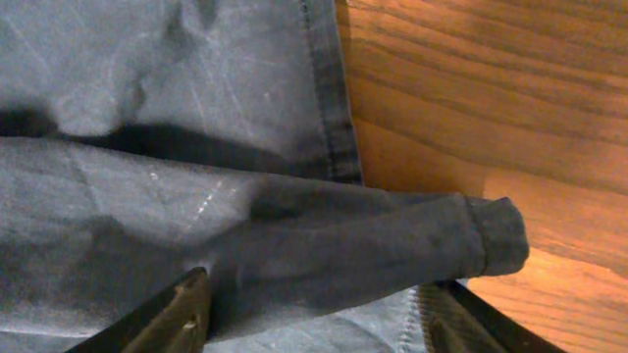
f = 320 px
In the end effector's own frame, reaching the fabric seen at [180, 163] takes a move of 5.1 cm left, 2.4 cm up and 4.3 cm forward.
